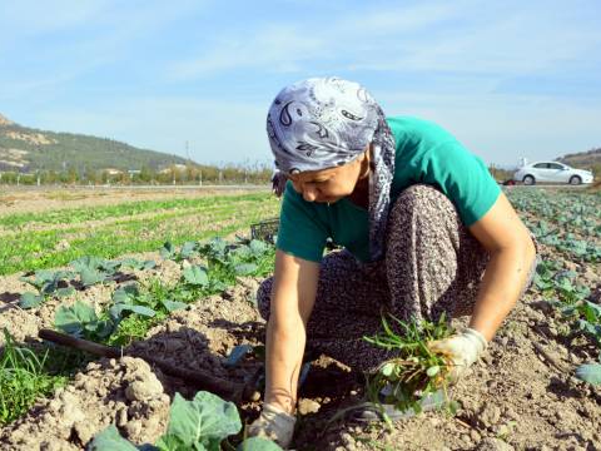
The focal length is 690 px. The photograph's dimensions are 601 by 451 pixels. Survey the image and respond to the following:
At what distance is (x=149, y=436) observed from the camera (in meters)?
2.24

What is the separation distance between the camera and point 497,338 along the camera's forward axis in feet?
11.0

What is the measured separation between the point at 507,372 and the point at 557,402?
288 mm

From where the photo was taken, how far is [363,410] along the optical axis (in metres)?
2.36

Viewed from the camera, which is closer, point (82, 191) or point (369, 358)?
point (369, 358)

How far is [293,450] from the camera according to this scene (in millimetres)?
2319

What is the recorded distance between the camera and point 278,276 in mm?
2492

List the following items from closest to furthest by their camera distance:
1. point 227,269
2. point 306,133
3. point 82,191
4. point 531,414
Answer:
point 306,133, point 531,414, point 227,269, point 82,191

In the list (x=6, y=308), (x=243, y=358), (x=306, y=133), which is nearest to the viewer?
(x=306, y=133)

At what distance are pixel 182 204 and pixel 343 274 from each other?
1752 cm

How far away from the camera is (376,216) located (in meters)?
2.43

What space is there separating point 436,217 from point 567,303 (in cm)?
246

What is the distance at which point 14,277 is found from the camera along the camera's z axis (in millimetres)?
6548

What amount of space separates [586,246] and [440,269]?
20.1ft

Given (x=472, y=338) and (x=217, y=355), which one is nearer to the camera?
(x=472, y=338)

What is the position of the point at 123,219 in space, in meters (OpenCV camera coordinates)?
(-3.86, -0.12, 14.78)

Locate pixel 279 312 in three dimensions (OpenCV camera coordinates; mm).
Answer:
(-74, 308, 2431)

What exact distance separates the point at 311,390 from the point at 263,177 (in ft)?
155

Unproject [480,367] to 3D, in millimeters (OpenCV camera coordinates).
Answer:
(753, 597, 2930)

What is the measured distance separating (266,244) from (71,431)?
15.1 feet

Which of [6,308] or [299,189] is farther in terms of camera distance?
[6,308]

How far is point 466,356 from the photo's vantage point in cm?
218

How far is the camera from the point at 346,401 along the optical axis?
8.92ft
